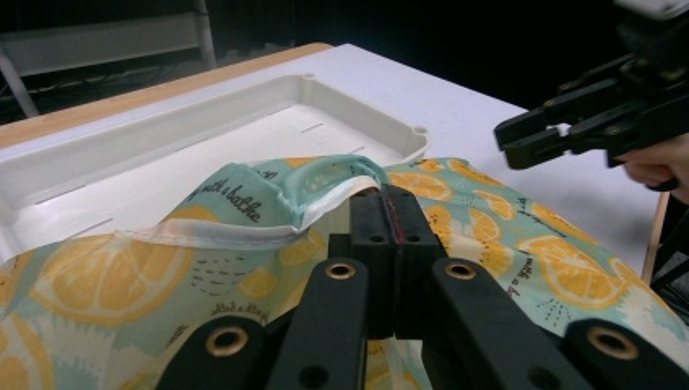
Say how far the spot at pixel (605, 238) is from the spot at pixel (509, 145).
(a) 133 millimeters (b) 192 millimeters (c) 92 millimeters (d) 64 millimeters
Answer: a
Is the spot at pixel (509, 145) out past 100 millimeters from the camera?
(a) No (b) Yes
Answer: b
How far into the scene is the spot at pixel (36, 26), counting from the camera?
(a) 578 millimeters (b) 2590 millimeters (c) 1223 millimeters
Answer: c
